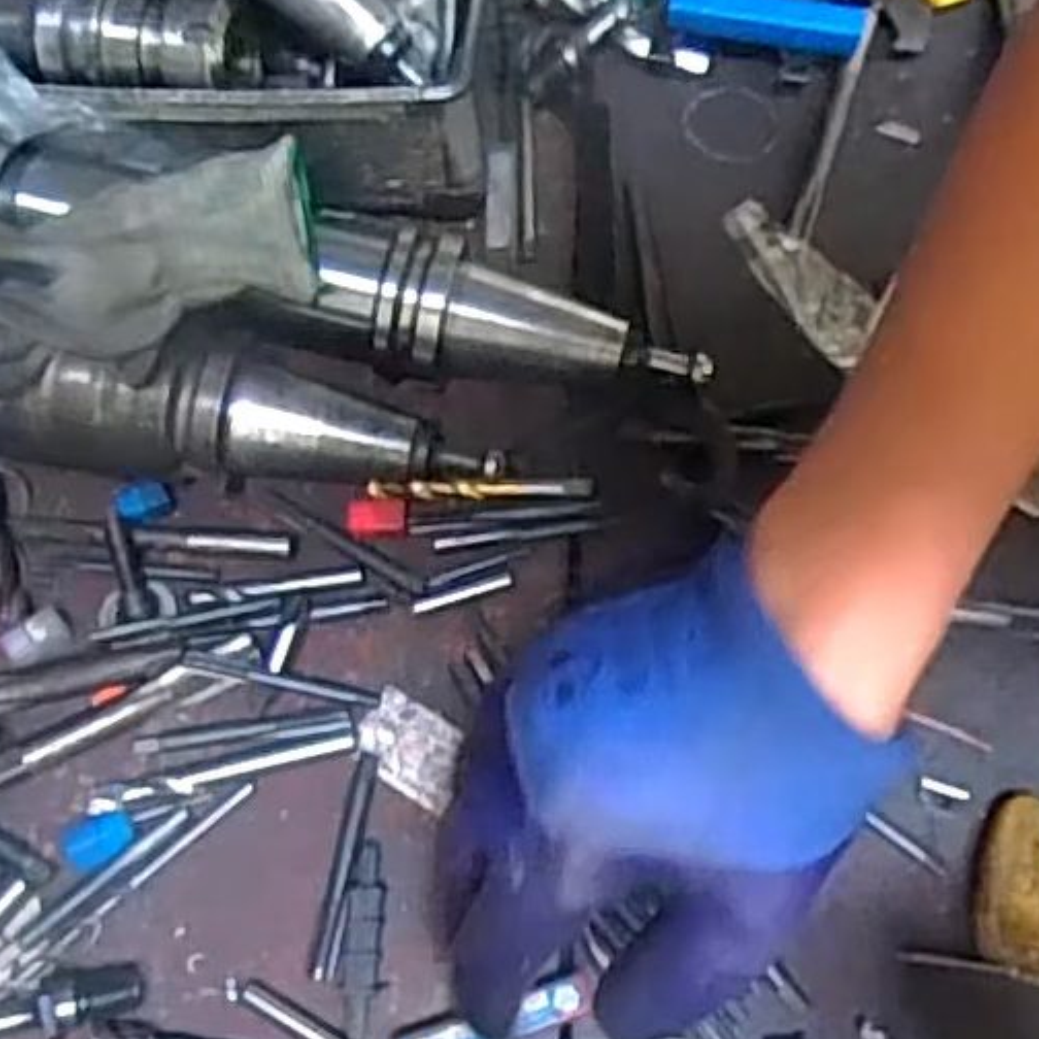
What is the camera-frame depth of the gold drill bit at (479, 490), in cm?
49.5
